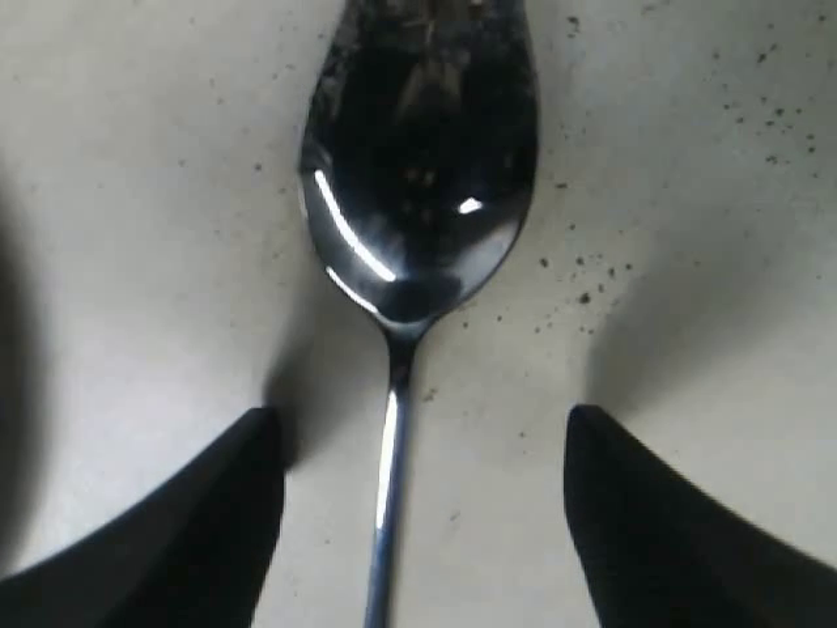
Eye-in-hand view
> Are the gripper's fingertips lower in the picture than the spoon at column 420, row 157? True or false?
True
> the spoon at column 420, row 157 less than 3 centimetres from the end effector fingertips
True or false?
False
